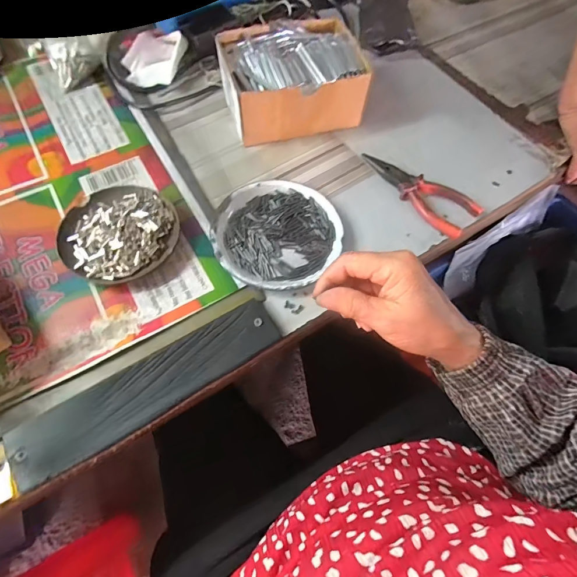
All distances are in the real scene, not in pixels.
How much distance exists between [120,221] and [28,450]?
208mm

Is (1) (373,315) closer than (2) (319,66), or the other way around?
(1) (373,315)

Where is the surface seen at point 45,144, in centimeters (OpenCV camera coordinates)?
(-29.2, -17.3, 42.4)

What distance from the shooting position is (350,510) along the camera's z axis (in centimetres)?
30.6

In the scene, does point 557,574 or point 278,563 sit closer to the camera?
point 557,574

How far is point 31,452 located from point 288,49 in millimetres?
487

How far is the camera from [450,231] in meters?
0.383

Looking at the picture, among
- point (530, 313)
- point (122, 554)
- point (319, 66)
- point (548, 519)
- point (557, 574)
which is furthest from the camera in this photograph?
point (122, 554)

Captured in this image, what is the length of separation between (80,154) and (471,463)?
1.847ft

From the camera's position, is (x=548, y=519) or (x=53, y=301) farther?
(x=53, y=301)

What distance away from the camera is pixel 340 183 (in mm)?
422

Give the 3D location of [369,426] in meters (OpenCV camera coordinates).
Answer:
(0.121, 0.206, 0.528)

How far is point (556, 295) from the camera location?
479mm

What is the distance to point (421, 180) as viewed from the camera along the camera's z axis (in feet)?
1.338

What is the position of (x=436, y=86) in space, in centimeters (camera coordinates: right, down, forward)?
(20.9, -28.6, 50.0)

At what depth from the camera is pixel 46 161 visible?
411mm

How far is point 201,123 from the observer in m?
0.454

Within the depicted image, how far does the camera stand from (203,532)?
0.441m

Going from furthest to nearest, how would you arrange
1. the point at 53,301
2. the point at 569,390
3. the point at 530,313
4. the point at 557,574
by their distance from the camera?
the point at 530,313, the point at 53,301, the point at 569,390, the point at 557,574

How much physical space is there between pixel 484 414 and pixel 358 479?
0.429ft

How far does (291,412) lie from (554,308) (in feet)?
2.126

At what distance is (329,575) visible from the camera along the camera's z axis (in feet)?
0.796

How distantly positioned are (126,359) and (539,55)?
782 millimetres
